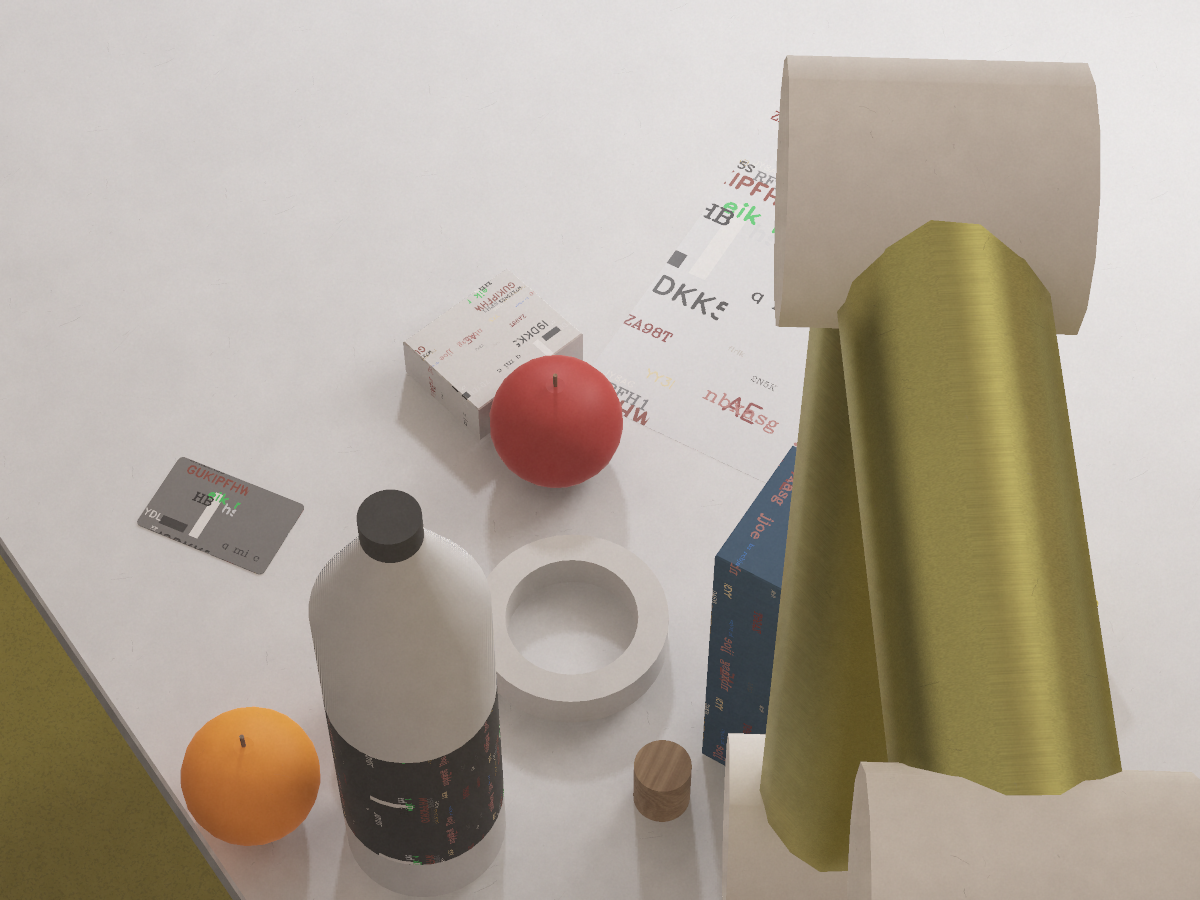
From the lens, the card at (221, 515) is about 158 centimeters away.
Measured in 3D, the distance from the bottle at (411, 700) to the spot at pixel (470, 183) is 55 centimeters.
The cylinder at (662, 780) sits 144 centimeters from the camera.
